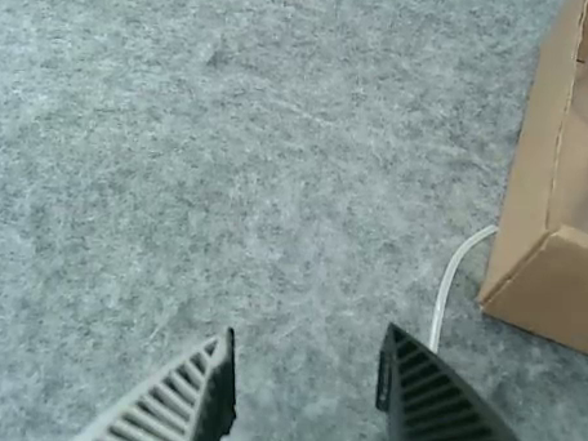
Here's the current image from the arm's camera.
In this image, the depth of the spot at pixel column 347, row 418 is roughly one hundred seventy-two millimetres.
The spot at pixel column 388, row 306 has a depth from the camera of one hundred ninety millimetres.
In camera coordinates, the spot at pixel column 392, row 129 has a depth of two hundred twenty-four millimetres.
Looking through the camera, the spot at pixel column 119, row 93 is about two hundred twenty-seven millimetres away.
The spot at pixel column 164, row 428 is at a depth of ninety-six millimetres.
The distance from the camera to the spot at pixel column 53, row 307 is one hundred eighty-four millimetres.
